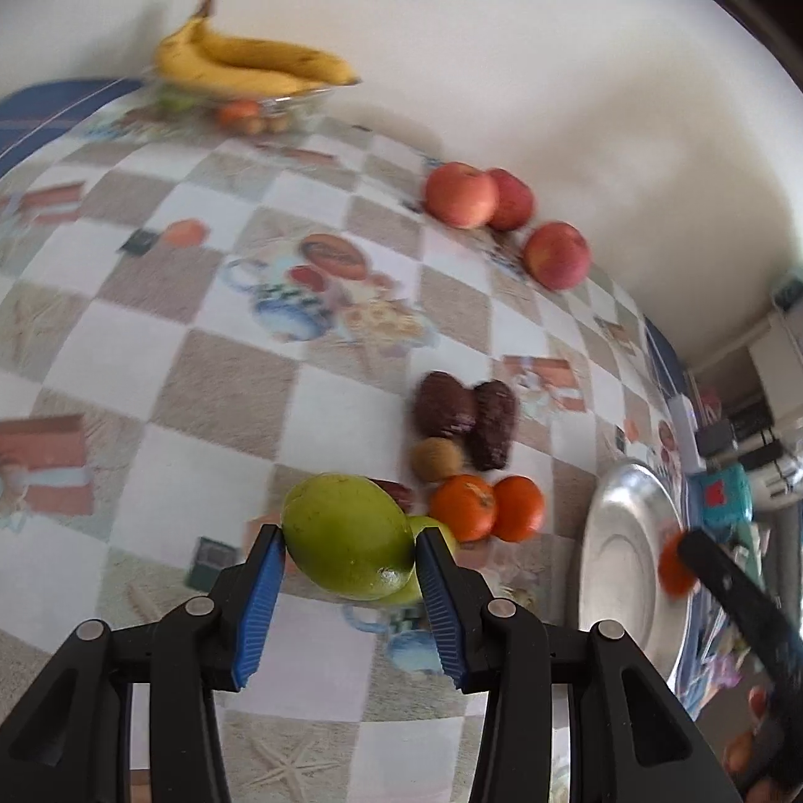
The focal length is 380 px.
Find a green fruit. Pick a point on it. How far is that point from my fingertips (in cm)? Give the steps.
Where the fingertips would meet: at (344, 533), depth ≈ 13.1 cm
Green fruit: at (349, 546), depth ≈ 11.2 cm
Ahead = object depth - fingertip depth = 11.2 - 13.1 = -1.9 cm
Right of the fingertips ≈ 0.2 cm
Down from the fingertips ≈ -0.1 cm
Straight-line distance = sqrt(ahead^2 + right^2 + down^2) = sqrt((-1.9)^2 + 0.2^2 + (-0.1)^2) = 1.9 cm
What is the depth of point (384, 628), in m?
0.170
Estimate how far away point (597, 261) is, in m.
0.450
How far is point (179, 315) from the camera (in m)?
0.190
